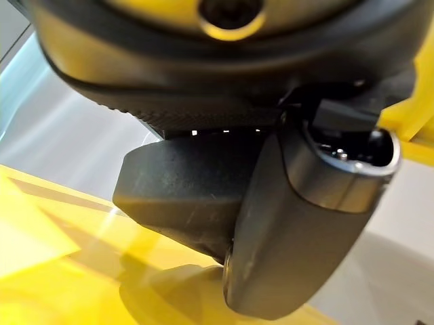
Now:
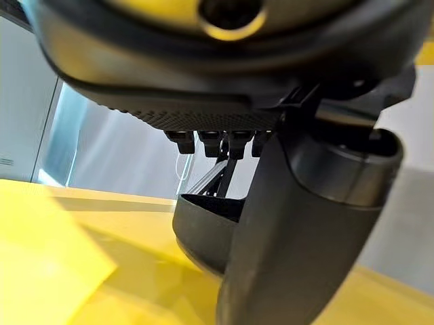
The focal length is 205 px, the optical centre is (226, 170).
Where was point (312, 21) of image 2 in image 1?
on the gripper
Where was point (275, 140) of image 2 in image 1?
on the gripper
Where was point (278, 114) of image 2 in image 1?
on the gripper
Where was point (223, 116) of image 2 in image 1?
on the gripper
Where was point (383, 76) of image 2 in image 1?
on the gripper
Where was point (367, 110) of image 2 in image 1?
on the gripper
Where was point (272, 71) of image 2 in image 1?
on the gripper
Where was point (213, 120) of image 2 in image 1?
on the gripper
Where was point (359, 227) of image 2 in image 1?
on the gripper
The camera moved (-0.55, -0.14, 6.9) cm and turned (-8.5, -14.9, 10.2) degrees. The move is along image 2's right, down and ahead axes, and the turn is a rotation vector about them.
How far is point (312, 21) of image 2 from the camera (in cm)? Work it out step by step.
Match in image 1: it moves with the camera, so can't triangulate
Estimated depth ~ 3.8 cm
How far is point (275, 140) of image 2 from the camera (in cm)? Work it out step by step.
Match in image 1: it moves with the camera, so can't triangulate
Estimated depth ~ 5.9 cm
